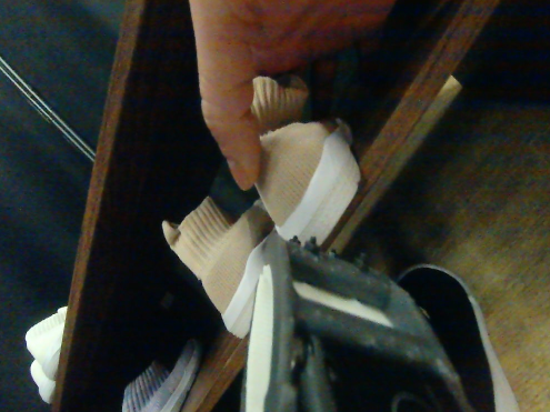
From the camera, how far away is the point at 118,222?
0.247m

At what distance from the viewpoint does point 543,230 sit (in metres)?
0.197

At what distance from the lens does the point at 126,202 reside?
0.793 ft

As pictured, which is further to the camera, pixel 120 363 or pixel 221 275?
pixel 120 363

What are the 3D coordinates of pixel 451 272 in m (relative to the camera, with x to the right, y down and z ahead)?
(0.120, 0.045, 0.239)

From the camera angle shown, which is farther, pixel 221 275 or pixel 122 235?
pixel 122 235

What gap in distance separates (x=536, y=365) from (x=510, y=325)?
0.023m

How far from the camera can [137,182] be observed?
0.790 feet

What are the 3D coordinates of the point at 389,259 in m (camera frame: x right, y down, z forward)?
(0.106, 0.049, 0.322)

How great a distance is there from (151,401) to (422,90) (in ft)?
1.155

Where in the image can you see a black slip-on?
[475,351]

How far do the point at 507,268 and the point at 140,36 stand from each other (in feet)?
0.807

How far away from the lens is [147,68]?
0.187 m

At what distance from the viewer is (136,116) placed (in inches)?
7.95

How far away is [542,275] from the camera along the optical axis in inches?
7.31

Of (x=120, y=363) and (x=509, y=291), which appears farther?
(x=120, y=363)

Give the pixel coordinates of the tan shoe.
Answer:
(306, 168)

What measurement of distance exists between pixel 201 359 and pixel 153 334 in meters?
0.084

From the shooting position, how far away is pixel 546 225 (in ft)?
0.648
